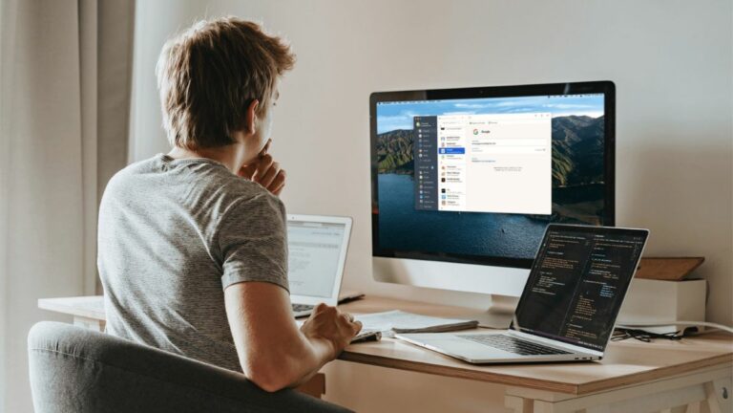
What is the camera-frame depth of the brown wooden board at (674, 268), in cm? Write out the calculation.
Opposite edges: (638, 266), (700, 266)
Physical span parallel to the image plane ≈ 12.0 cm
Span in the image = 700 − 638 = 62 px
Focal length ≈ 930 px
Distance from the camera = focal length × physical span ÷ span in the image = 930 × 12.0 ÷ 62 = 180.0 cm
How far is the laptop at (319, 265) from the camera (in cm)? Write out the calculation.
Opposite edges: (308, 215), (308, 315)
Physical span parallel to the image plane ≈ 22.7 cm
Span in the image = 315 − 215 = 100 px
Distance from the camera = focal length × physical span ÷ span in the image = 930 × 22.7 ÷ 100 = 211.1 cm
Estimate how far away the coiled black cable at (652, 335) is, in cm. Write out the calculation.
Opposite edges: (612, 334), (683, 337)
Physical span parallel to the image plane ≈ 13.3 cm
Span in the image = √((683 − 612)² + (337 − 334)²) = 71 px
Distance from the camera = focal length × physical span ÷ span in the image = 930 × 13.3 ÷ 71 = 174.2 cm
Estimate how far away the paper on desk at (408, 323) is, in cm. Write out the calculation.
Opposite edges: (360, 323), (477, 320)
Physical span parallel to the image plane ≈ 23.2 cm
Span in the image = √((477 − 360)² + (323 − 320)²) = 117 px
Distance from the camera = focal length × physical span ÷ span in the image = 930 × 23.2 ÷ 117 = 184.4 cm
